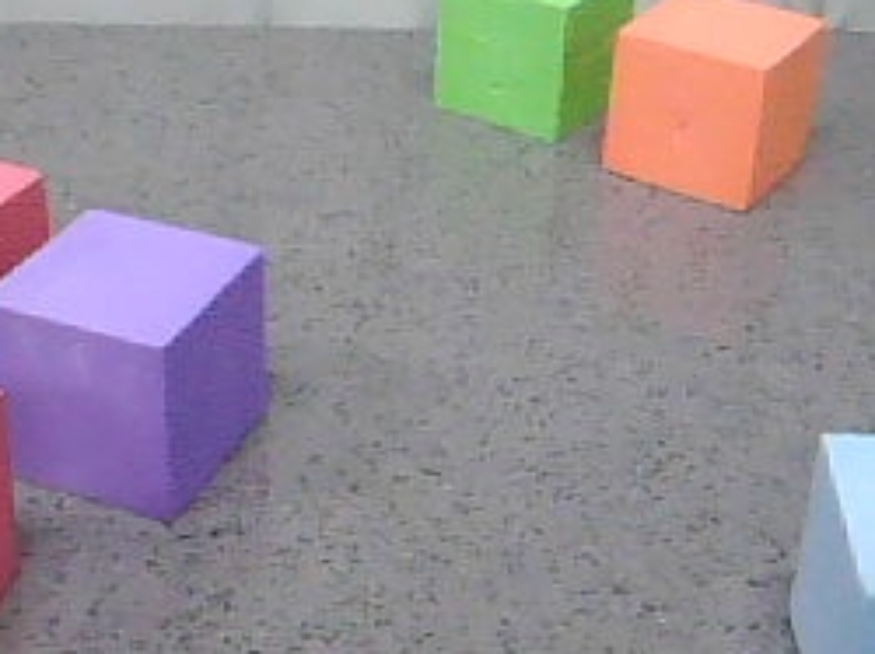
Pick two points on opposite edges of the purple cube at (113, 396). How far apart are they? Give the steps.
True span ≈ 8.2 cm
Endpoints: (91, 499), (152, 222)
Span in the image = √((152 − 91)² + (499 − 222)²) = 284 px
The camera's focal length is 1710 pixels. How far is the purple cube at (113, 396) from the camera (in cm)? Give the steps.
Distance from the camera = focal length × true span / span in the image = 1710 × 8.2 / 284 = 49.4 cm
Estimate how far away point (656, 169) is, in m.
0.666
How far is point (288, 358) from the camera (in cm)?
56.0
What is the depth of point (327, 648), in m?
0.445
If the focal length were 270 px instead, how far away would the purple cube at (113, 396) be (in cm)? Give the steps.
Distance from the camera = focal length × true span / span in the image = 270 × 8.2 / 284 = 7.8 cm
